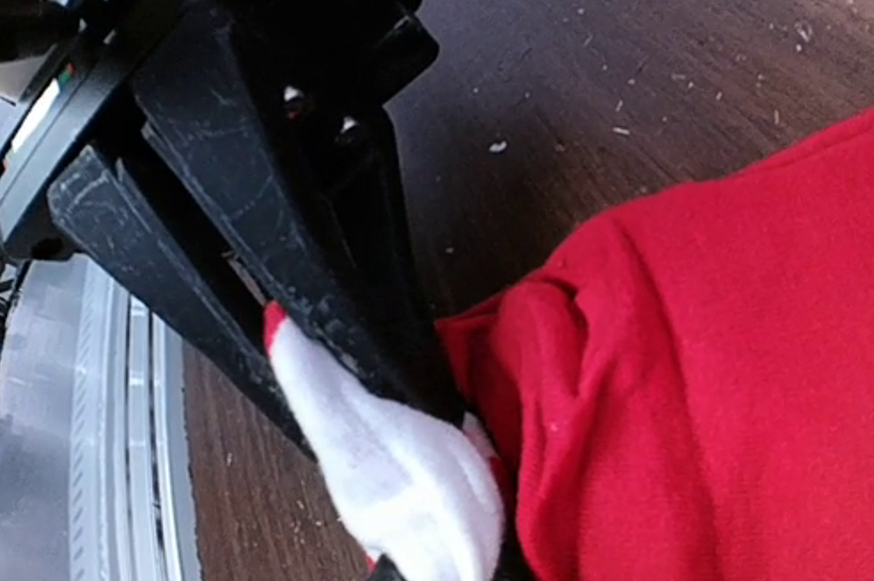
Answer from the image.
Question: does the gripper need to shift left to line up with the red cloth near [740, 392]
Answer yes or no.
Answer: No

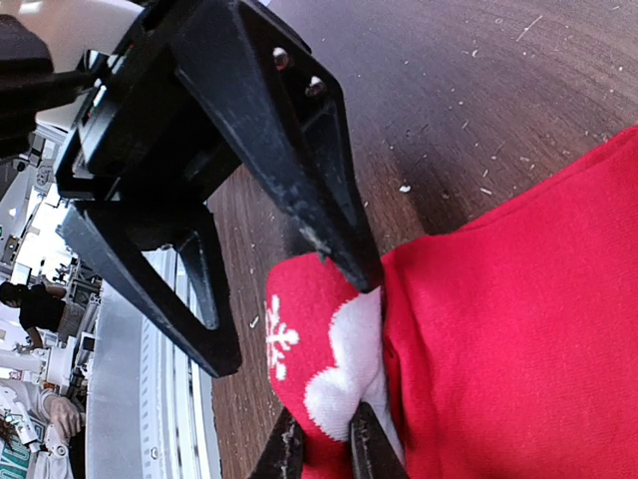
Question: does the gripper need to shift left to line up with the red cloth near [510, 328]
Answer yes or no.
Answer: No

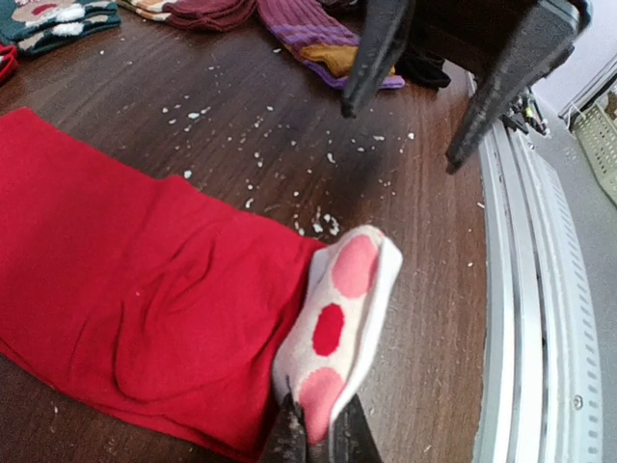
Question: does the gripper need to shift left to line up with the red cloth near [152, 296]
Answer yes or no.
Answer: Yes

